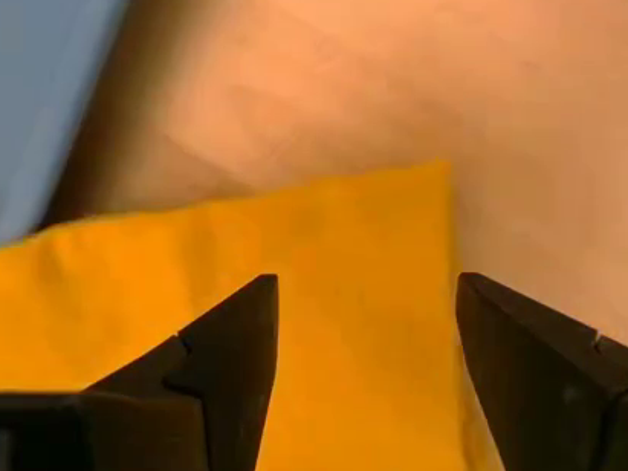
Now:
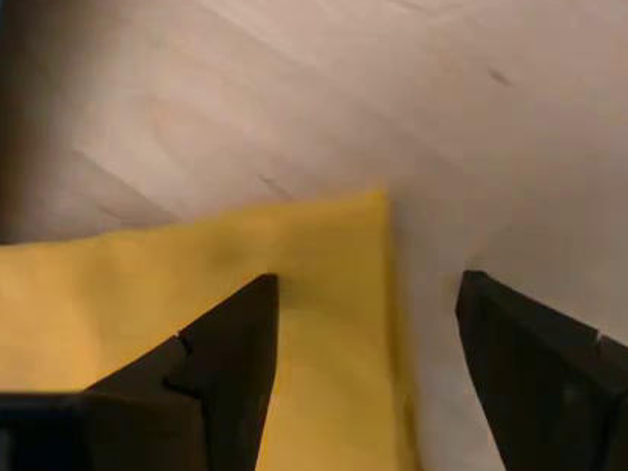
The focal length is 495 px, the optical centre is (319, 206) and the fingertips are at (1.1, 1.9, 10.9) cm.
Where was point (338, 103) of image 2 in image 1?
[398, 88]
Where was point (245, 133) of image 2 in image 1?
[317, 115]
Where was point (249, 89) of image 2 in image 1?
[321, 77]
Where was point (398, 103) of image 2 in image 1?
[446, 87]
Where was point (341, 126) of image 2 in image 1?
[400, 108]
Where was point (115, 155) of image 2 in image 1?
[200, 136]
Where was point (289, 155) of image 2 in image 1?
[356, 133]
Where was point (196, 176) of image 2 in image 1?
[273, 153]
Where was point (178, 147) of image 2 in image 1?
[256, 128]
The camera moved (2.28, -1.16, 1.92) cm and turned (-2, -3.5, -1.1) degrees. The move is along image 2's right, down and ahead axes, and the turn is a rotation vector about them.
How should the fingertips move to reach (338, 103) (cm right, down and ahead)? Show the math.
In image 1: (398, 88)
Lens distortion: small
With the camera's turn undone = (398, 88) rotated by (2, 3.5, 1.1) degrees = (433, 70)
Shift in x = 433 - 338 = 95 px
Pixels from centre = 433 - 319 = 114 px
Depth = (focal length * move right - pixels from centre * move ahead) / shift = (495 * 2.28 - 114 * 1.92) / 95 = (1128.6 - 218.88) / 95 = 909.72 / 95 = 9.6 cm
Right of the camera = (x - centre x) * depth / focal length = (338 - 319) * 9.6 / 495 = 0.4 cm
Down from the camera = (y - centre y) * depth / focal length = (103 - 206) * 9.6 / 495 = -2.0 cm
From the fingertips = (right, down, depth) - fingertips = (0.4, -2.0, 9.6) - (1.1, 1.9, 10.9) = (-0.7, -3.9, -1.3) cm
Would the fingertips close on that exact spot? no
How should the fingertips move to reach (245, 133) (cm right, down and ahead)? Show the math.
In image 1: (317, 115)
Lens distortion: small
With the camera's turn undone = (317, 115) rotated by (2, 3.5, 1.1) degrees = (349, 97)
Shift in x = 349 - 245 = 104 px
Pixels from centre = 349 - 319 = 30 px
Depth = (focal length * move right - pixels from centre * move ahead) / shift = (495 * 2.28 - 30 * 1.92) / 104 = (1128.6 - 57.6) / 104 = 1071 / 104 = 10.3 cm
Right of the camera = (x - centre x) * depth / focal length = (245 - 319) * 10.3 / 495 = -1.5 cm
Down from the camera = (y - centre y) * depth / focal length = (133 - 206) * 10.3 / 495 = -1.5 cm
From the fingertips = (right, down, depth) - fingertips = (-1.5, -1.5, 10.3) - (1.1, 1.9, 10.9) = (-2.6, -3.4, -0.6) cm
Would the fingertips close on that exact spot? no
